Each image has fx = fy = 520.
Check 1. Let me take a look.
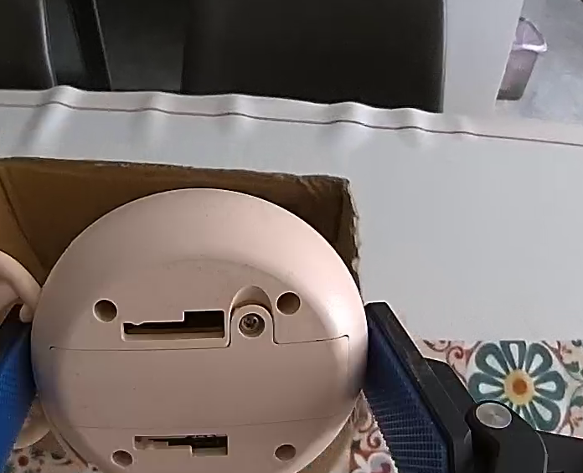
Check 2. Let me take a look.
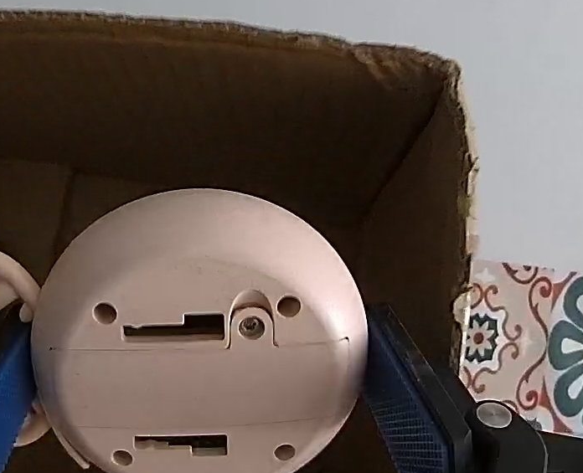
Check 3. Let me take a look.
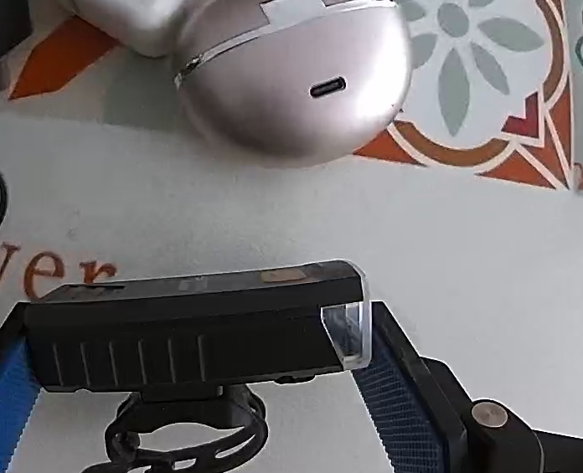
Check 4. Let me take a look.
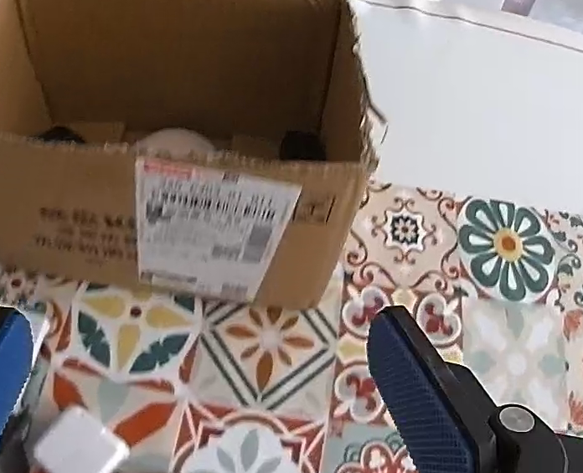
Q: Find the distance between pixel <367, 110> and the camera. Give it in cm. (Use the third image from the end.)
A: 16.3 centimeters.
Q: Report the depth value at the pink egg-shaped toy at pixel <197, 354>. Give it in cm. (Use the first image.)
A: 9.3 centimeters.
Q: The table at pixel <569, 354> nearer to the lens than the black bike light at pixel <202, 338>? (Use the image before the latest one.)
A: No.
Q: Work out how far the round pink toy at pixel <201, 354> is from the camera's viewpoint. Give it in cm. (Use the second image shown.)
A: 9.4 centimeters.
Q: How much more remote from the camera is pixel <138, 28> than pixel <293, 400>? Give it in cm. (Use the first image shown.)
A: 200.2 centimeters.
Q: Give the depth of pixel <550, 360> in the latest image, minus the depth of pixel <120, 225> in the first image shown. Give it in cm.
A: 26.5 centimeters.
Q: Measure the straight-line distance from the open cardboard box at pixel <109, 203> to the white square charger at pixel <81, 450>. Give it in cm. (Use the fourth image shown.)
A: 14.6 centimeters.
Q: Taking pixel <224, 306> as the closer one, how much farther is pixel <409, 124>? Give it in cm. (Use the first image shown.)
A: 49.0 centimeters.
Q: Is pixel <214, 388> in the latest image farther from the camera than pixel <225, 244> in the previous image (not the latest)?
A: Yes.
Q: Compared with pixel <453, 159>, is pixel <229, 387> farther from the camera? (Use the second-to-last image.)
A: No.
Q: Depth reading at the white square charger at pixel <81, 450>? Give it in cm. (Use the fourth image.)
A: 26.4 centimeters.
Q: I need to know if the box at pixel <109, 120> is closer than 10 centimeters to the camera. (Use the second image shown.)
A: No.
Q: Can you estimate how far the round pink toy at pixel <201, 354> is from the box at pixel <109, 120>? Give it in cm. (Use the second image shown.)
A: 13.4 centimeters.
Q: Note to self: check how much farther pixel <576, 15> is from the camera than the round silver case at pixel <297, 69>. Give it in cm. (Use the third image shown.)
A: 4.1 centimeters.
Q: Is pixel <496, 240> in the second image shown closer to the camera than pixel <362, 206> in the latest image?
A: Yes.
